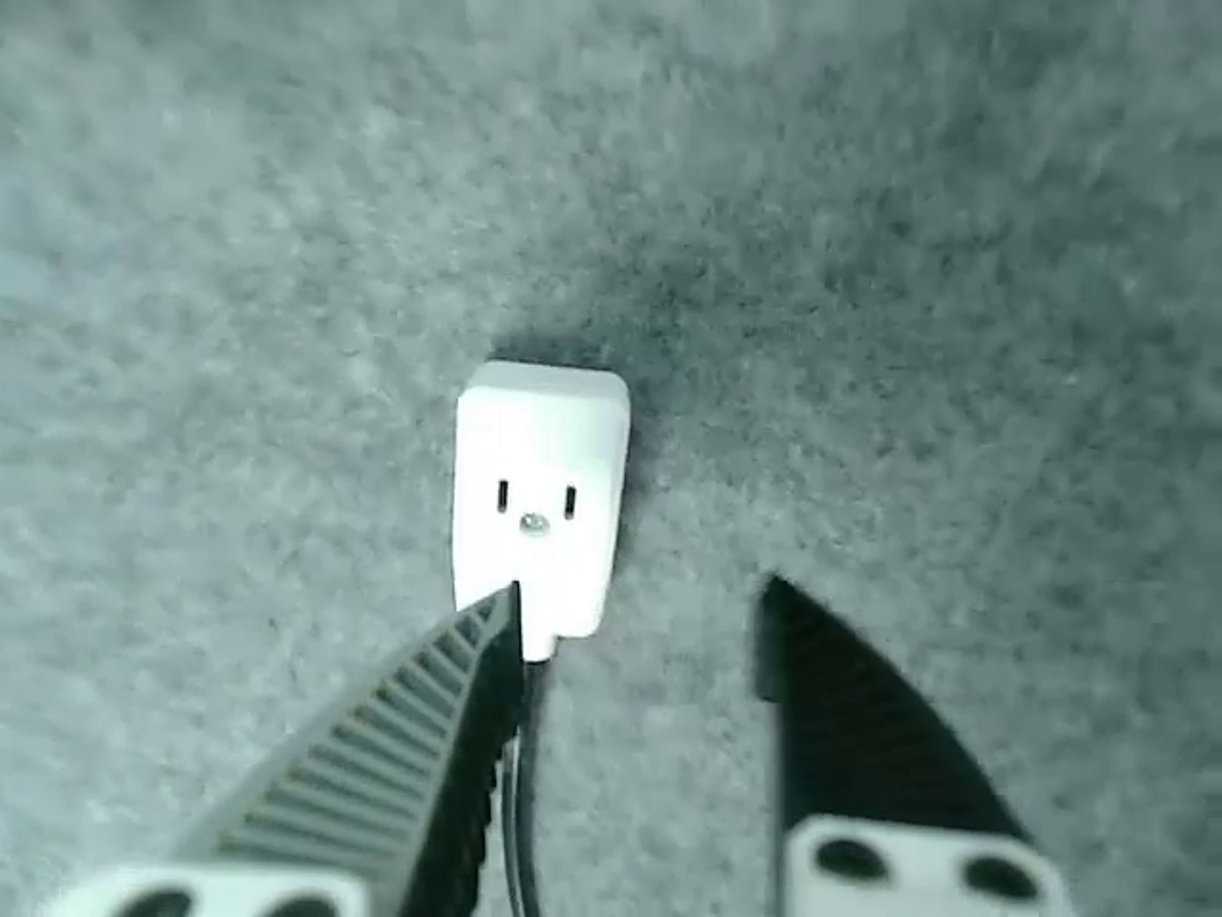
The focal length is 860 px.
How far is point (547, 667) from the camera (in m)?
0.189
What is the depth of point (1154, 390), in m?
0.168
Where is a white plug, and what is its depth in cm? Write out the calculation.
Location: (541, 449)
Opposite edges: (455, 504), (617, 521)
Size in pixels = sqrt((617 - 455)**2 + (521 - 504)**2) = 163 px
Real size ~ 2.9 cm
Distance = focal length * real size / size in pixels = 860 * 2.9 / 163 = 15.3 cm
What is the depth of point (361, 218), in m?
0.161
